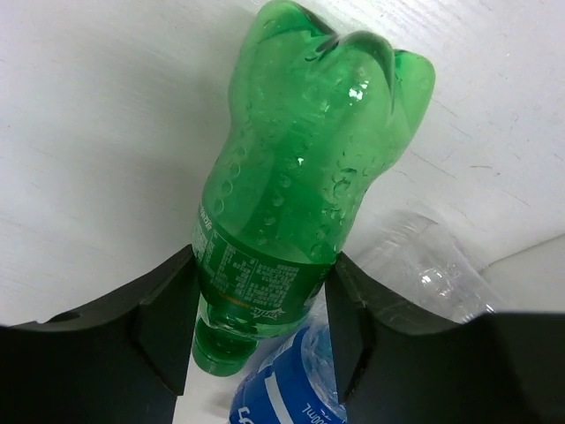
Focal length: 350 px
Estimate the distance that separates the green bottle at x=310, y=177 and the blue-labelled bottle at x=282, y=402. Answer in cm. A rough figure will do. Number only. 12
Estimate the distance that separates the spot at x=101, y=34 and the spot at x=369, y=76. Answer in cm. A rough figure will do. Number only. 10
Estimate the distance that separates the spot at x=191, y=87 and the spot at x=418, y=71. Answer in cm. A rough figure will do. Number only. 9
